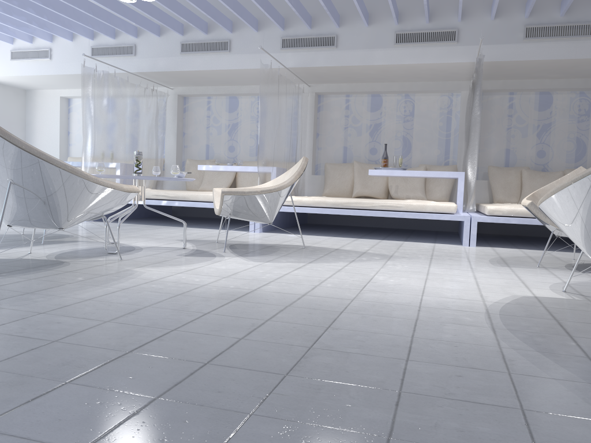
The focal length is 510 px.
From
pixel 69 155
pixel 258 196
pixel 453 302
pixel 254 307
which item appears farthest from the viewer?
pixel 69 155

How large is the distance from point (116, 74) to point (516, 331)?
267 inches

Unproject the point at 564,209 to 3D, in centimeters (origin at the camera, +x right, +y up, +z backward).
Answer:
(120, 6, -229)

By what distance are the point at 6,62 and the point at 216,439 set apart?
8292 millimetres

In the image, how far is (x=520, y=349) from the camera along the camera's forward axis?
1.64 meters

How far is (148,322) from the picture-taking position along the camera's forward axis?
1.79 metres

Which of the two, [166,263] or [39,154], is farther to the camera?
[166,263]

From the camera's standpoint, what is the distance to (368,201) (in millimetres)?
5205

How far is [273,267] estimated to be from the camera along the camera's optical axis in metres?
3.15

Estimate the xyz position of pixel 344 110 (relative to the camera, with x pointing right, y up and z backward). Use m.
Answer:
(0.71, 1.61, -7.43)

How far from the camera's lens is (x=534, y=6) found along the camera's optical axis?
5576 mm

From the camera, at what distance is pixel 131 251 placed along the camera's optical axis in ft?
12.0

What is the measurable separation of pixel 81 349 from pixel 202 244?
2.78 meters

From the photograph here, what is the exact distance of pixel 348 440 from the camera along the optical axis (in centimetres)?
100

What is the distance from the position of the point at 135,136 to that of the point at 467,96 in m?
4.53

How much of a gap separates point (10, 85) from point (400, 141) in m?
6.35

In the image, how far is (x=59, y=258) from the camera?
10.5 feet

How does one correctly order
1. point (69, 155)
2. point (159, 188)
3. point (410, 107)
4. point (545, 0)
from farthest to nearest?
point (69, 155) > point (159, 188) > point (410, 107) > point (545, 0)

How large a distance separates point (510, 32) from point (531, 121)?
4.97ft

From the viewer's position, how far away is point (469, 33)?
578 centimetres

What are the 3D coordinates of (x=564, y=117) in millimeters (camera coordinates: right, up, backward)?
(3483, 1348, -6621)

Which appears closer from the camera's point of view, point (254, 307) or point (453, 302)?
point (254, 307)

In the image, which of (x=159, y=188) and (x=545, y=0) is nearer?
(x=545, y=0)
